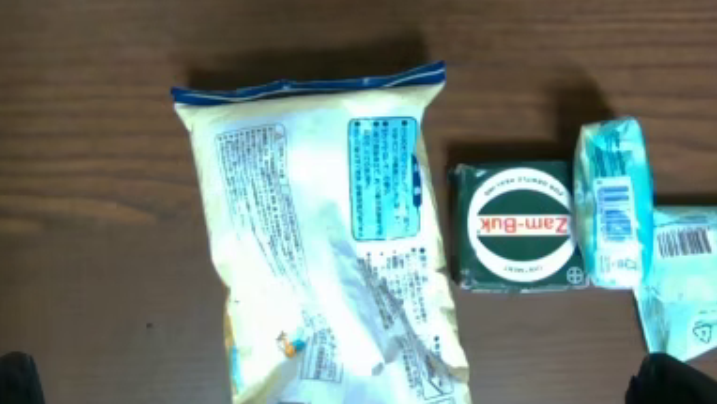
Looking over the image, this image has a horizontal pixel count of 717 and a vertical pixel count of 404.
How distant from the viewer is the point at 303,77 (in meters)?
0.328

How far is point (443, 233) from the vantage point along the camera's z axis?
322 millimetres

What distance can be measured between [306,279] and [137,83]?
14.5 cm

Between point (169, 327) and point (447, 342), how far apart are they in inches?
5.60

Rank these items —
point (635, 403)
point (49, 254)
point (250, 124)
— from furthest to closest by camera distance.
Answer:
point (49, 254), point (250, 124), point (635, 403)

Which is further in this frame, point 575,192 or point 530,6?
point 530,6

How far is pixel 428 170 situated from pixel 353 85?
55 mm

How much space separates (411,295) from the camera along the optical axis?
11.73 inches

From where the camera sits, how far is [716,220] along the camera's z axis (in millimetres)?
310

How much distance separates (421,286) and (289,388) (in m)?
0.078

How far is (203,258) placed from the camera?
319mm

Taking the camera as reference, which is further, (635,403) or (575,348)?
(575,348)

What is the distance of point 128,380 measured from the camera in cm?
31.5

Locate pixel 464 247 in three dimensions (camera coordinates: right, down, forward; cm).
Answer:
(5.1, 2.2, 30.1)

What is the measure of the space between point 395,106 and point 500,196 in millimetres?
68

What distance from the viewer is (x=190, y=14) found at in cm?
32.8

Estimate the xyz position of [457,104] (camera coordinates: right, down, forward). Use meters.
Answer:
(0.053, -0.053, 0.330)

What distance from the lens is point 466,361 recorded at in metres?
0.322

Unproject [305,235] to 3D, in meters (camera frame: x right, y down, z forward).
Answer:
(-0.025, 0.015, 0.283)

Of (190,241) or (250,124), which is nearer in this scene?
(250,124)

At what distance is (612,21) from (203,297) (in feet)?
0.878

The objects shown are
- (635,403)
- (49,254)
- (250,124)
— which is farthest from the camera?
(49,254)

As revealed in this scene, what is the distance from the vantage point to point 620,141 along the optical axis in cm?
27.6
